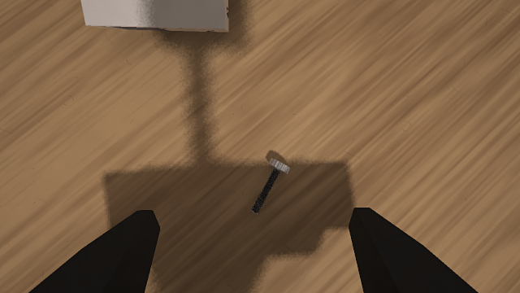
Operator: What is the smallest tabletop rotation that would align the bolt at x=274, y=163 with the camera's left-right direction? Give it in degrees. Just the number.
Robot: 61
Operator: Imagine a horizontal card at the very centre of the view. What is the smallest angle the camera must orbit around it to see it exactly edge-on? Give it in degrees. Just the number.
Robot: 84
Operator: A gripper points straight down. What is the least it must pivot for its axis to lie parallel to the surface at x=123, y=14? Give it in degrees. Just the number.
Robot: 64
